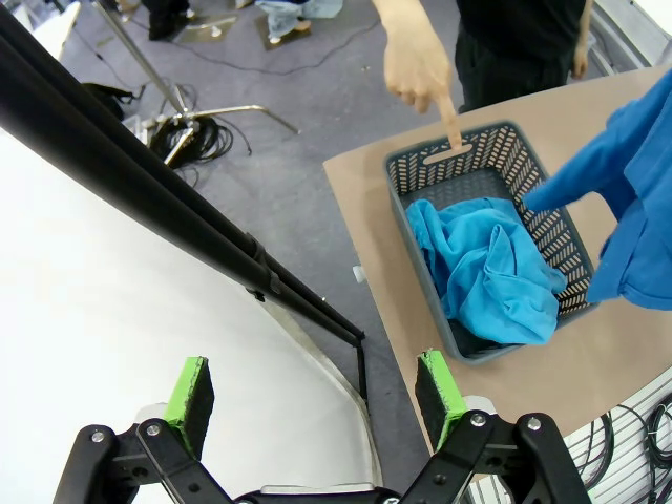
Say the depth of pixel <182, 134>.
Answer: roughly 1752 mm
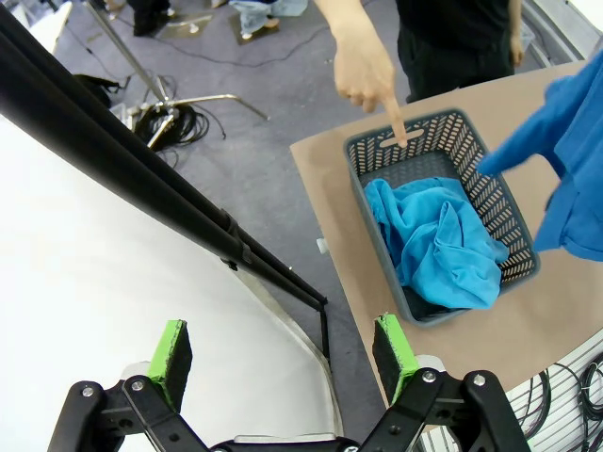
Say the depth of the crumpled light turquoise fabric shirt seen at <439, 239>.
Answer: roughly 478 mm
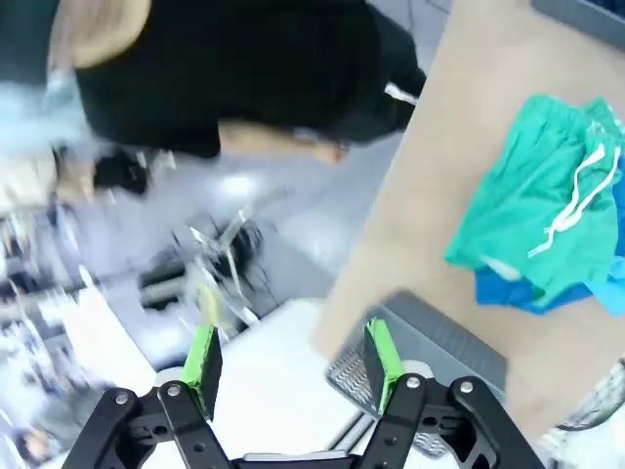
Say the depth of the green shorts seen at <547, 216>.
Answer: roughly 398 mm
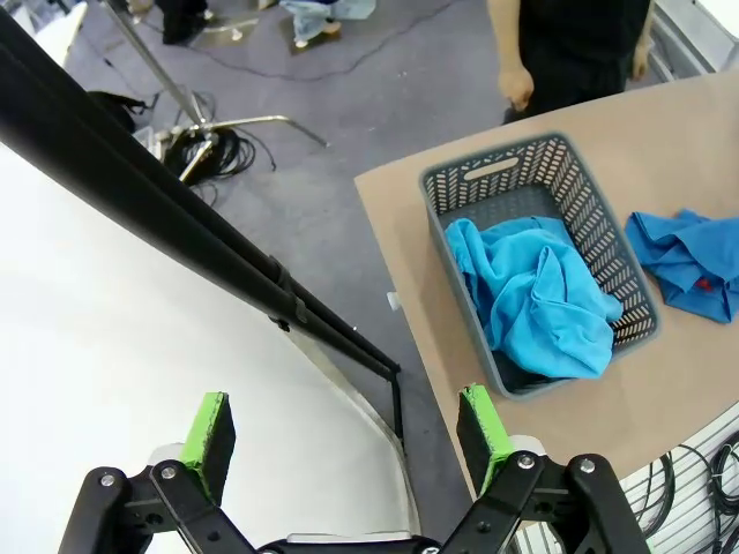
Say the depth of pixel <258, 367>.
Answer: roughly 921 mm
